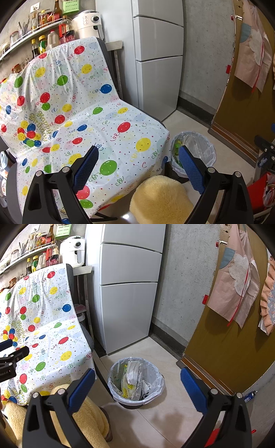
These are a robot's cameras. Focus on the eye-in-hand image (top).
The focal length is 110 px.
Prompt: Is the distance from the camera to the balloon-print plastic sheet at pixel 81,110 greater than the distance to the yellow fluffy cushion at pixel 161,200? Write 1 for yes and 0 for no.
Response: 1

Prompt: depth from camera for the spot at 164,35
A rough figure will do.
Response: 54cm.

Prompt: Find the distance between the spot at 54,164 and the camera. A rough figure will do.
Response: 24cm.

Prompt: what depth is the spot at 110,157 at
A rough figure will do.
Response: 28cm.

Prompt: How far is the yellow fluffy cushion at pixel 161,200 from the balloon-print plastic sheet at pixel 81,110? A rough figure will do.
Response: 47cm.

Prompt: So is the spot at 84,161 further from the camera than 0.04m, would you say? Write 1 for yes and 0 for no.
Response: 1

